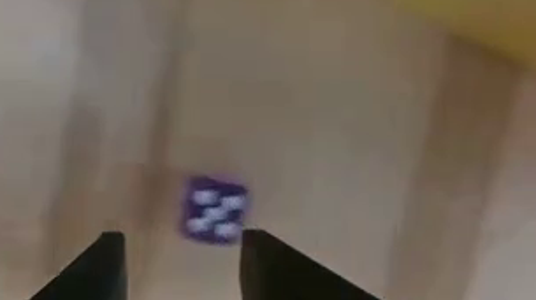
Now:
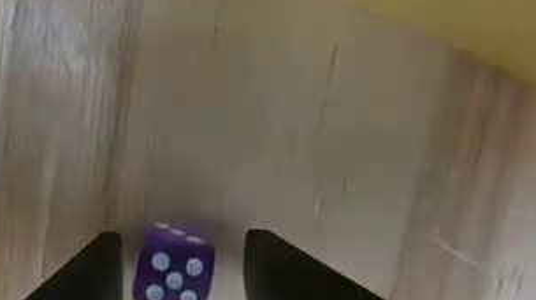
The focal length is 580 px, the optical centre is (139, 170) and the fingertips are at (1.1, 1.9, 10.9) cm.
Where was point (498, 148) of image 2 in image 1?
[490, 119]
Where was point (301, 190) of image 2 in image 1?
[318, 153]
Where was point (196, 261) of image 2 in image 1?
[233, 198]
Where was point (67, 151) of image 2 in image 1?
[124, 118]
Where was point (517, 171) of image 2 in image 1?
[507, 139]
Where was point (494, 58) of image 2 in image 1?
[490, 42]
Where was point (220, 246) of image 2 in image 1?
[251, 189]
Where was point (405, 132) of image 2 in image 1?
[409, 105]
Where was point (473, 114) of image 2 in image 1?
[468, 90]
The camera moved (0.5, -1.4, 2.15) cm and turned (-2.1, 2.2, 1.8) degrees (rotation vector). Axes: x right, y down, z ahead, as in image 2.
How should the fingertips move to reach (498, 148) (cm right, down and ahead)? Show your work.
Match in image 1: (490, 119)
Lens distortion: small
Without the rotation = (490, 119) rotated by (2.1, -2.2, -1.8) degrees = (460, 88)
Parallax in y = 88 − 148 = -60 px
Pixels from centre = 88 − 170 = -82 px
Depth = (focal length × move down − pixels from centre × move ahead) / parallax = (580 × (-1.4) − (-82) × 2.15) / (-60) = (-812 − (-176.3)) / (-60) = -635.7 / (-60) = 10.6 cm
Right of the camera = (x − centre x) × depth / focal length = (498 − 139) × 10.6 / 580 = 6.6 cm
Down from the camera = (y − centre y) × depth / focal length = (148 − 170) × 10.6 / 580 = -0.4 cm
Offset = (right, down, depth) − fingertips = (6.6, -0.4, 10.6) − (1.1, 1.9, 10.9) = (5.5, -2.3, -0.3) cm
Between the fingers? no
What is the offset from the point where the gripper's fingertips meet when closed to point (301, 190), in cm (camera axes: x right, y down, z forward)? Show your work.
Match in image 1: (318, 153)
Lens distortion: small
Without the rotation = (318, 153) rotated by (2.1, -2.2, -1.8) degrees = (293, 127)
Parallax in y = 127 − 190 = -63 px
Pixels from centre = 127 − 170 = -43 px
Depth = (focal length × move down − pixels from centre × move ahead) / parallax = (580 × (-1.4) − (-43) × 2.15) / (-63) = (-812 − (-92.45)) / (-63) = -719.55 / (-63) = 11.4 cm
Right of the camera = (x − centre x) × depth / focal length = (301 − 139) × 11.4 / 580 = 3.2 cm
Down from the camera = (y − centre y) × depth / focal length = (190 − 170) × 11.4 / 580 = 0.4 cm
Offset = (right, down, depth) − fingertips = (3.2, 0.4, 11.4) − (1.1, 1.9, 10.9) = (2.1, -1.5, 0.5) cm
Between the fingers? maybe
